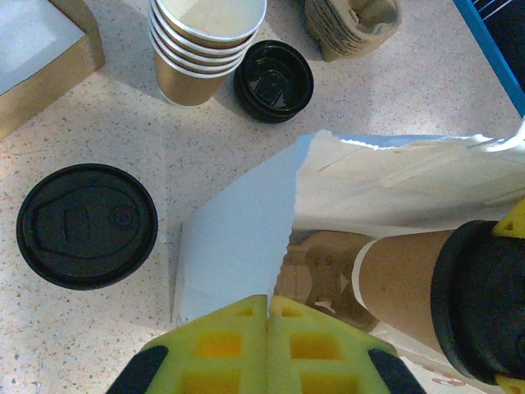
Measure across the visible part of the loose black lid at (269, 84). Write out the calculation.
Physical size ≈ 9.5 cm
Endpoints: (244, 110), (300, 54)
Apparent size = √((300 − 244)² + (110 − 54)²) = 79 px
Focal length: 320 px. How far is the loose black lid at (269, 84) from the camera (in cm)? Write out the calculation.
Depth = focal length × physical size ÷ apparent size = 320 × 9.5 ÷ 79 = 38.5 cm
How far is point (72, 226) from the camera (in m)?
0.207
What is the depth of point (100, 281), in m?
0.213
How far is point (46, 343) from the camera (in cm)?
27.3
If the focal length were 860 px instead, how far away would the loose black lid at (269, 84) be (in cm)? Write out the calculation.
Depth = focal length × physical size ÷ apparent size = 860 × 9.5 ÷ 79 = 103.4 cm
